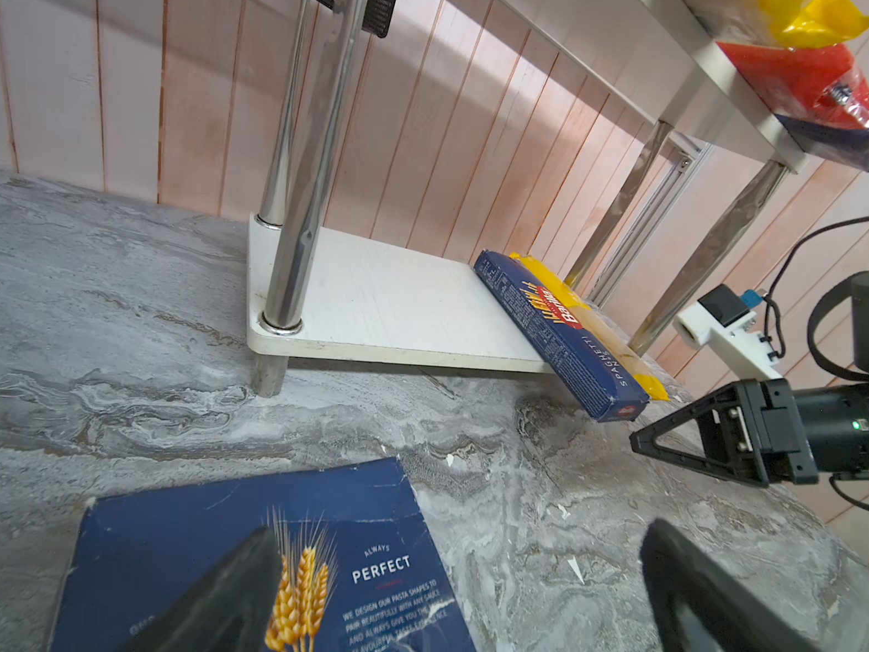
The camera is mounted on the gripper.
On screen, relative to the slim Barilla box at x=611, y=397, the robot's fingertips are lower.
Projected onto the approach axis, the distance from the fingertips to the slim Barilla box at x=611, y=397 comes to 21.4 centimetres.
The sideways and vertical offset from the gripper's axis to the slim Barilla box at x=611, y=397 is 13.8 centimetres to the right and 11.8 centimetres down.
